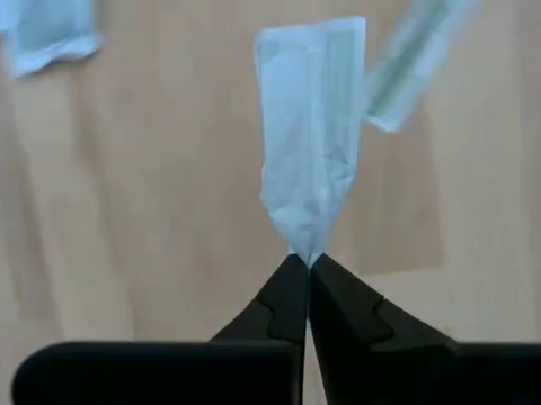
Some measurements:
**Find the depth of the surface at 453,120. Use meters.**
0.193 m.

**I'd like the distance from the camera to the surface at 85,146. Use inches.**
8.3 in.

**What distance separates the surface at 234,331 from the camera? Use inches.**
2.4 in.

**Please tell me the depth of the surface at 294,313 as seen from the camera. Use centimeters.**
6.8 cm.

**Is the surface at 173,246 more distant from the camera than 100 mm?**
Yep.

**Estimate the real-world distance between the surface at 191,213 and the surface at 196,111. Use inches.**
2.2 in.

